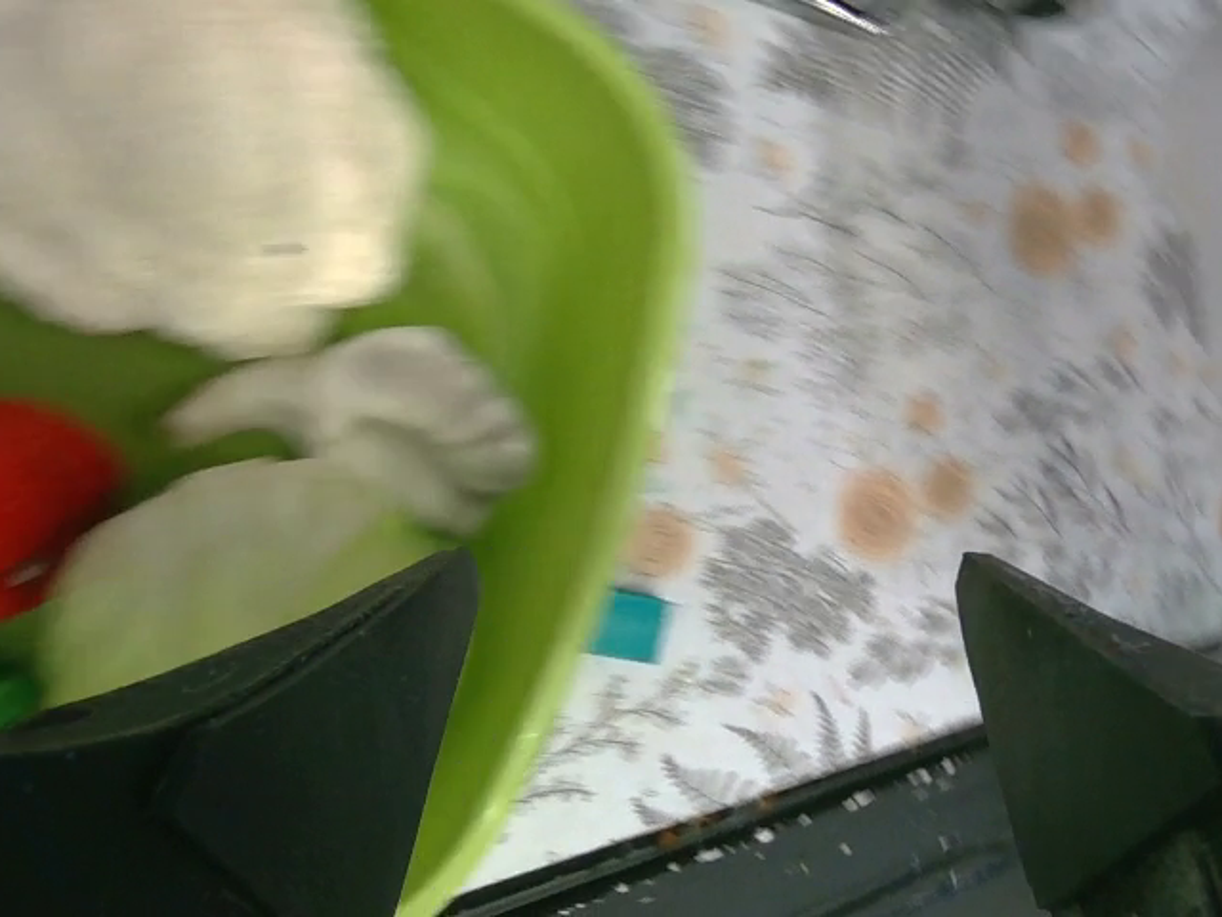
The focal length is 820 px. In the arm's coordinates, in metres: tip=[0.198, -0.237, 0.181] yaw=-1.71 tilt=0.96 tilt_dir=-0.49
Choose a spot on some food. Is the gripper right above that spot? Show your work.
Food: pixel (16, 472)
Going straight down, the gripper lands at: (559, 530)
Gap right in the image ≈ -0.135 m
Gap up in the image ≈ 0.017 m
Image right, in the arm's axes = (cos(yaw), sin(yaw)) = (cos(-1.71), sin(-1.71)) = (-0.139, -0.990)
Image up, in the arm's axes = (-sin(yaw), cos(yaw)) = (0.990, -0.139)
Move = gap right × image right + gap up × image up = -0.135 × (-0.139, -0.990) + 0.017 × (0.990, -0.139) = (0.036, 0.131) m
Target = tip + move = (0.198, -0.237) + (0.036, 0.131) = (0.234, -0.106) m
Length of the move = √(0.036² + 0.131²) = 0.136 m
Lined up (within 0.02 m)? 0.136 ≥ 0.02, so no
